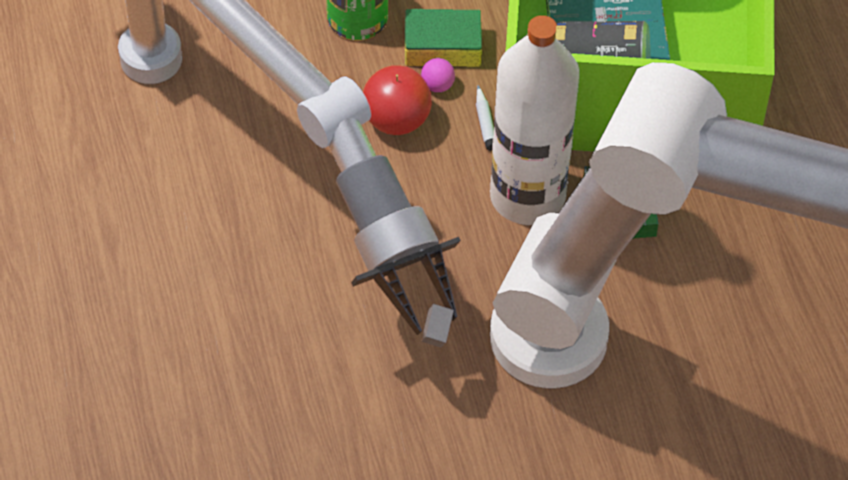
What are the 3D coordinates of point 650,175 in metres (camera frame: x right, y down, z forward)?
(0.215, -0.061, 2.413)

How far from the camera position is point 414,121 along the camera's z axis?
294.8 cm

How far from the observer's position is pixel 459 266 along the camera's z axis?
2.890m

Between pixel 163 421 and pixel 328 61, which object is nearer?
pixel 163 421

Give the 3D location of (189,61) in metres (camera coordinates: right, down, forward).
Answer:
(-0.281, -0.214, 3.046)

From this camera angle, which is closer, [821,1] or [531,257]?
[531,257]

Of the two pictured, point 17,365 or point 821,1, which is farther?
point 821,1

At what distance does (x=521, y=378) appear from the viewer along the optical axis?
279.9 cm

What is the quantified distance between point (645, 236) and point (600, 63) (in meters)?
0.214

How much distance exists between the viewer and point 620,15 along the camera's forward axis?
10.032ft

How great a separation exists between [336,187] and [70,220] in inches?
12.15

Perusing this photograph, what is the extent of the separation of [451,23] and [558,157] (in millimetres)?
291

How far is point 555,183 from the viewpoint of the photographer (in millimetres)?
2869

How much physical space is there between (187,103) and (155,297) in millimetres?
273

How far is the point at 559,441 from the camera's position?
108.93 inches

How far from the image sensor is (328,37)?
3.069m

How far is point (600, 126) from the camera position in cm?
294.0
